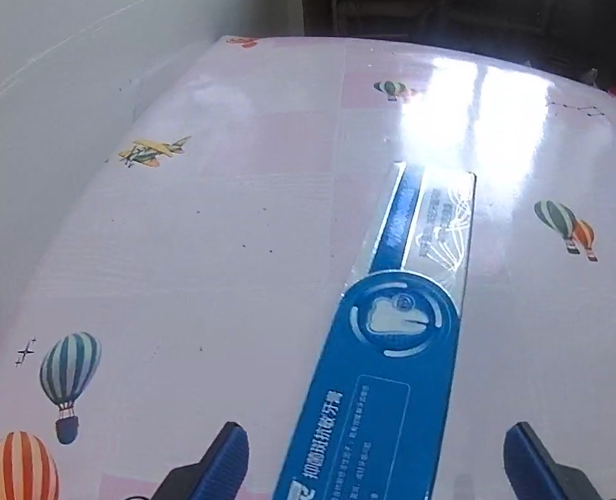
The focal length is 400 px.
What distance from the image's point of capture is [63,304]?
0.690 feet

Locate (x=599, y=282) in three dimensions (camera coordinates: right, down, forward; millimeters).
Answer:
(161, 11, 180)

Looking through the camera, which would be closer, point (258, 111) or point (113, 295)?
point (113, 295)

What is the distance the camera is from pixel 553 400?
0.14 metres

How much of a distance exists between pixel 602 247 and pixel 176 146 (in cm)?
32.4

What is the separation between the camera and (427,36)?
1251 millimetres

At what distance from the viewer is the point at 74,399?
0.543ft

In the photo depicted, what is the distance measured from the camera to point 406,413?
0.11 meters

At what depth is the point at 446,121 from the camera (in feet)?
1.02

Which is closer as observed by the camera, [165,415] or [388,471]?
[388,471]

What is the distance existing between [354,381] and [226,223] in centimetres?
14.5

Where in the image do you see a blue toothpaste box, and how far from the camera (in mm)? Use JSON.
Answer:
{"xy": [372, 412], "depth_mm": 113}

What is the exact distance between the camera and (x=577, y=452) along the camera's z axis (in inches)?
4.71

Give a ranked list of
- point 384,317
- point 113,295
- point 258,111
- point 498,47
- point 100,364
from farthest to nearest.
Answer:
point 498,47
point 258,111
point 113,295
point 100,364
point 384,317

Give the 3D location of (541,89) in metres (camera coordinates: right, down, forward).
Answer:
(0.249, -0.196, 0.373)

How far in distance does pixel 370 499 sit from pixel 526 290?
138 mm

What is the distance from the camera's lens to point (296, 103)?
13.75 inches

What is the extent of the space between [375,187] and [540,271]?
4.42 inches

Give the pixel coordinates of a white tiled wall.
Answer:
(14, 87)
